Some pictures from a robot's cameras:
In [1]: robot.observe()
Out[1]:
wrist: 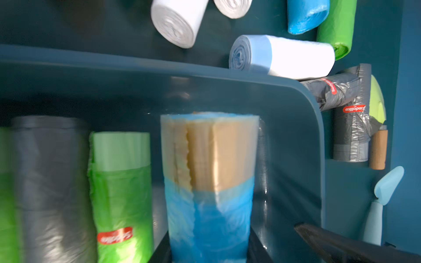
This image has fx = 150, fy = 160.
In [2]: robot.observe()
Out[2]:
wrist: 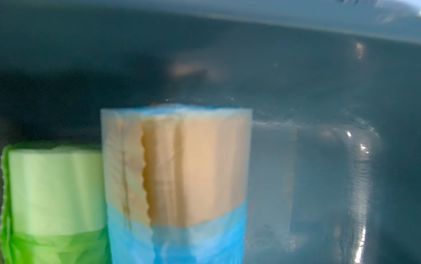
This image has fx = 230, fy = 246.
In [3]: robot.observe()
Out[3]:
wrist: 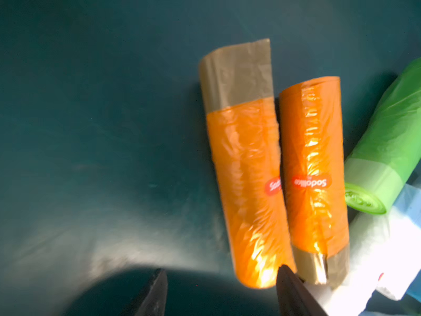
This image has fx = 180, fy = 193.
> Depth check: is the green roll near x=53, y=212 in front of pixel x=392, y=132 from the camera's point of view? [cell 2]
Yes.
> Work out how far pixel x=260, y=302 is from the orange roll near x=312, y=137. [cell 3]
152 mm.
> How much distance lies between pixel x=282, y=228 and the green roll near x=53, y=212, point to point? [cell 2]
130 mm.
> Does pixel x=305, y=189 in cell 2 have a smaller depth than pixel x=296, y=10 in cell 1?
Yes.
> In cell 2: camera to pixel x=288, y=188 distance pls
148 mm.
